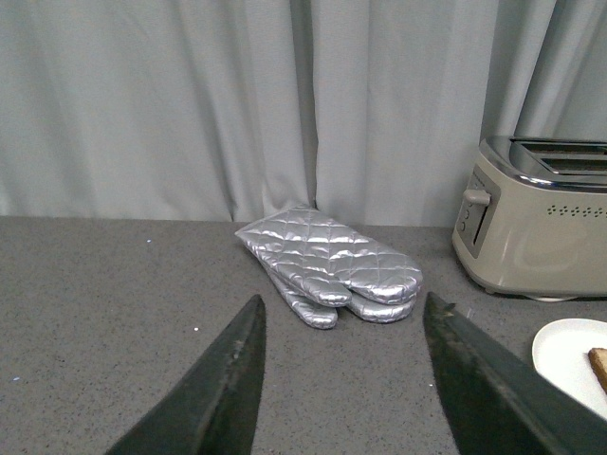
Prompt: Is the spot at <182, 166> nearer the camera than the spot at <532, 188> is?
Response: No.

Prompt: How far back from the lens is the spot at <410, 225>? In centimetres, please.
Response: 69.8 cm.

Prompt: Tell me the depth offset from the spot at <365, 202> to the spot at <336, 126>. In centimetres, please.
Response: -10.3 cm.

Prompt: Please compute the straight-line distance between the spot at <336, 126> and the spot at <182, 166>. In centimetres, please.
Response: 26.4 cm.

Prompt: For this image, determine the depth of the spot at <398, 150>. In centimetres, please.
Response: 62.0 cm.

